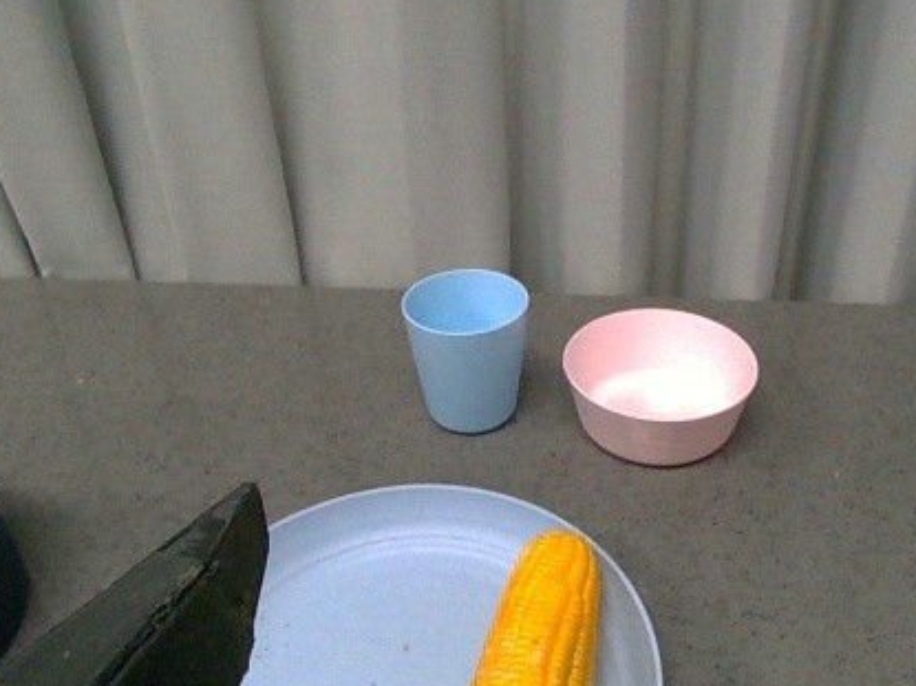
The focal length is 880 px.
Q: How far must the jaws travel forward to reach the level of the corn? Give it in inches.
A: Around 5.9 inches forward.
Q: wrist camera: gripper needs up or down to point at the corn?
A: Nudge it down.
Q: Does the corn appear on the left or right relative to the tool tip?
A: Left, that's it.
